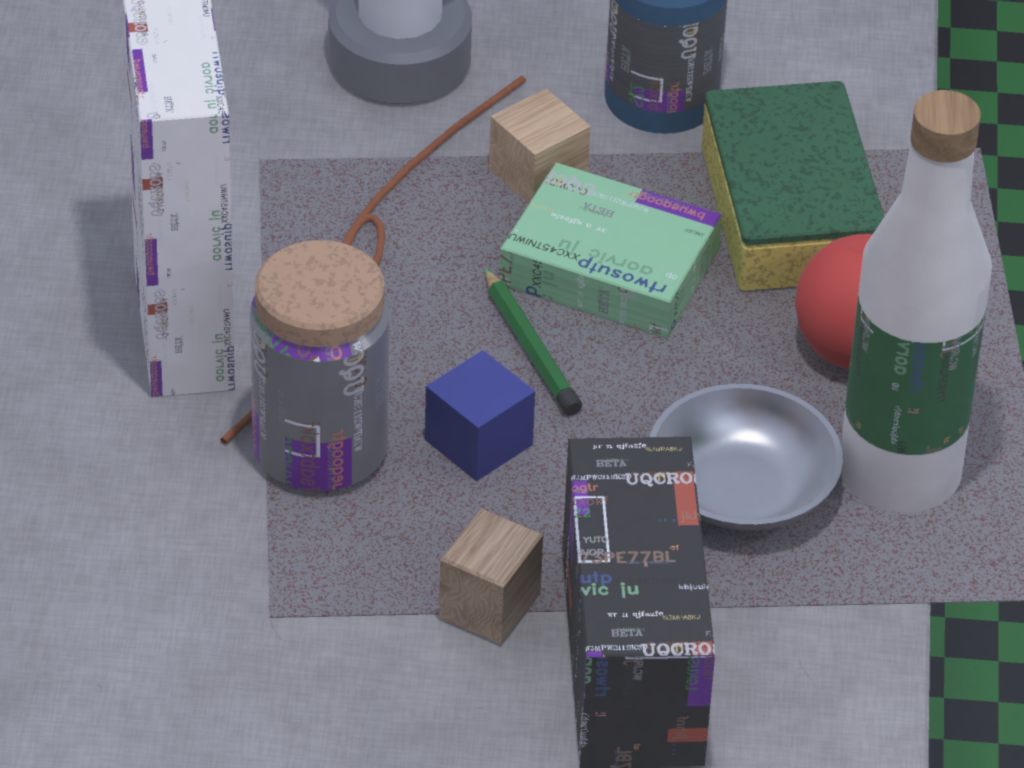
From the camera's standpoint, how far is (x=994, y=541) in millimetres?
2111

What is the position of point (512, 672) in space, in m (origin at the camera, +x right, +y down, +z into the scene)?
(0.000, 0.134, 2.045)

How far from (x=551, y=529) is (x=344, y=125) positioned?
30.6 centimetres

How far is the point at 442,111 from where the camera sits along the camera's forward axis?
231.9 centimetres

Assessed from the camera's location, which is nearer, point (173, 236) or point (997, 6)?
point (173, 236)

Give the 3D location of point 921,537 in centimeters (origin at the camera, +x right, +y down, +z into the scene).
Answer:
(19.6, 7.4, 211.2)

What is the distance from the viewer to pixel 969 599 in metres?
2.085

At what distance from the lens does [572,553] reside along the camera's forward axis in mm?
2028

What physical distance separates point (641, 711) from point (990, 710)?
1257 mm

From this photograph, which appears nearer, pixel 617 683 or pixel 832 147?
pixel 617 683

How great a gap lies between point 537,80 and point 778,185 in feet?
0.573

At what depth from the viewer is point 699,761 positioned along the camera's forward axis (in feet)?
6.576

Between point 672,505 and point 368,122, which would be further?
point 368,122

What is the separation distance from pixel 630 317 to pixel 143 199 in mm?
273

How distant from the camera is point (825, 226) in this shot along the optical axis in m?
2.208

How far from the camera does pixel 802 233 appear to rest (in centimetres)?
220.4

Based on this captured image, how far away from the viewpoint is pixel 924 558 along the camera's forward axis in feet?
6.897
